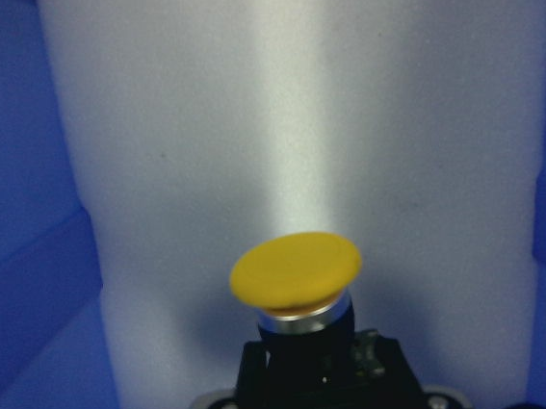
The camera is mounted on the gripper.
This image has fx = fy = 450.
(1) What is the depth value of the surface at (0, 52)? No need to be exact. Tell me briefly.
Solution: Depth: 13 centimeters.
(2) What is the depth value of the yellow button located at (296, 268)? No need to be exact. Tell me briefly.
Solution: Depth: 14 centimeters.
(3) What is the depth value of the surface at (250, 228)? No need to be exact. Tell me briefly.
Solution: Depth: 17 centimeters.
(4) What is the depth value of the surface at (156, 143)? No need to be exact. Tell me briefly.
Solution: Depth: 17 centimeters.
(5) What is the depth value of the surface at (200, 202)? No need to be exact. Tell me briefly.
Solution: Depth: 17 centimeters.
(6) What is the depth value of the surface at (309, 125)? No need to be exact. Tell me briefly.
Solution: Depth: 16 centimeters.
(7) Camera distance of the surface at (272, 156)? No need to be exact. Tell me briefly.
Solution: 17 centimeters from the camera.
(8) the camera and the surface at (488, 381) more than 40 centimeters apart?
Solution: No.
